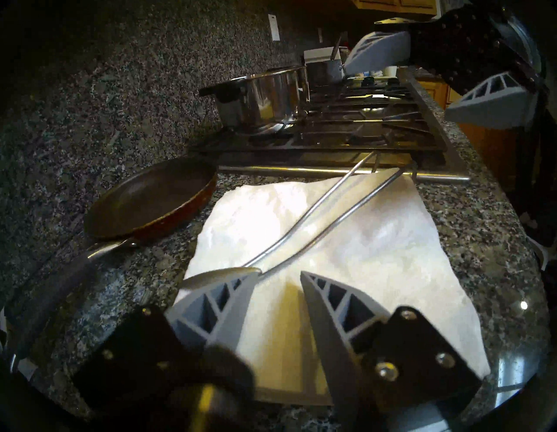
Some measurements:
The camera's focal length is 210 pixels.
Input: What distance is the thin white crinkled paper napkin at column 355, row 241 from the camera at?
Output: The camera is 137 millimeters from the thin white crinkled paper napkin at column 355, row 241.
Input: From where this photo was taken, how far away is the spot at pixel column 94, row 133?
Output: Looks like 319 millimeters.
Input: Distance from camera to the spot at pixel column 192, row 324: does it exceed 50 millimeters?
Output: Yes.
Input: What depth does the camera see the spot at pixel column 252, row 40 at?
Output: 683 millimeters, roughly.
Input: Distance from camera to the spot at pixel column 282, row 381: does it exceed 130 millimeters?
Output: No.
